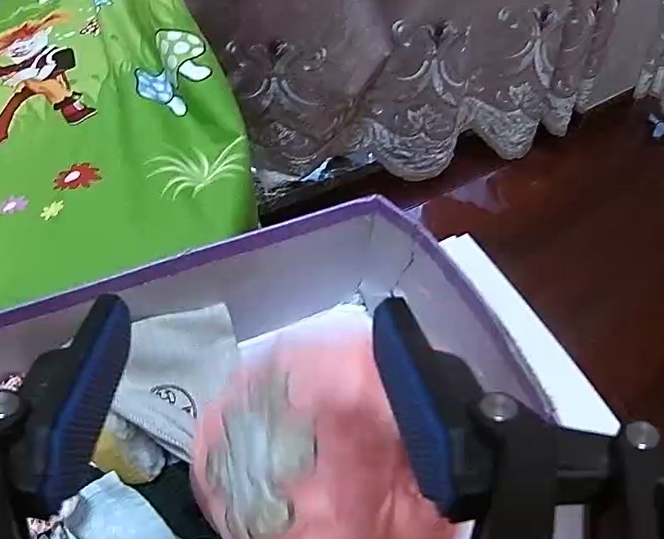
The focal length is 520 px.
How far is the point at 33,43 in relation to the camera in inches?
17.76

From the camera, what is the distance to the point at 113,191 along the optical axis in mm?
319

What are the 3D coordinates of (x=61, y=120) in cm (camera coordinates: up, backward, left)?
(11.6, -36.7, 21.9)

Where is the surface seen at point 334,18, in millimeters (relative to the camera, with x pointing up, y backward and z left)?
(388, -740, -13)

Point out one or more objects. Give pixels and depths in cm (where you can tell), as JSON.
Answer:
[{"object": "purple box", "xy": [313, 227], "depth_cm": 30.5}, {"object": "wooden floor", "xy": [624, 252], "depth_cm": 110.5}, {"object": "pink towel", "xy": [329, 495]}]

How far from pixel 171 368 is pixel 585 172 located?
4.112 ft

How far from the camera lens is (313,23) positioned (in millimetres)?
731

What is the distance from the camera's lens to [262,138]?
0.88 m

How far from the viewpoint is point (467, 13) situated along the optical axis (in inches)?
30.59

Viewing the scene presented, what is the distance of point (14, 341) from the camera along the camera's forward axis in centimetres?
26.7

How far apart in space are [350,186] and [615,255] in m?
0.65

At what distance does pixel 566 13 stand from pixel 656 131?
31.44 inches

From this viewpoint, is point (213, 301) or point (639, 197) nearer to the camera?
point (213, 301)

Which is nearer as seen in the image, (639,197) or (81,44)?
(81,44)

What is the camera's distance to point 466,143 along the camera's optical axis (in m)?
1.22

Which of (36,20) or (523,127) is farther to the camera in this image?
(523,127)

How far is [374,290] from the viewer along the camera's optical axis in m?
0.38

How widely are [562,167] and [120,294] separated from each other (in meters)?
1.25
